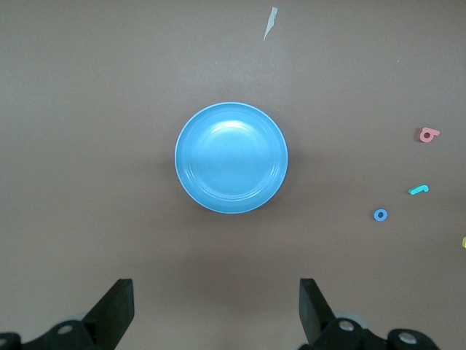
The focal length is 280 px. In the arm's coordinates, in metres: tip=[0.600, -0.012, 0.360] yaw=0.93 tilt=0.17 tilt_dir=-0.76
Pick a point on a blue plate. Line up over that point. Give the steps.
Blue plate: pixel (231, 153)
Spot straight below the gripper: (233, 161)
Offset right in the picture ~ -0.003 m
Offset up in the picture ~ 0.014 m
Picture right, in the arm's axes = (cos(yaw), sin(yaw)) = (cos(0.93), sin(0.93)) = (0.598, 0.802)
Picture up, in the arm's axes = (-sin(yaw), cos(yaw)) = (-0.802, 0.598)
Move = offset right * picture right + offset up * picture up = -0.003 * (0.598, 0.802) + 0.014 * (-0.802, 0.598) = (-0.013, 0.006) m
Goal = tip + move = (0.600, -0.012) + (-0.013, 0.006) = (0.587, -0.006) m
Length of the move = sqrt((-0.013)**2 + 0.006**2) = 0.014 m
Lined up before moving (within 0.02 m)? 0.014 < 0.02, so yes
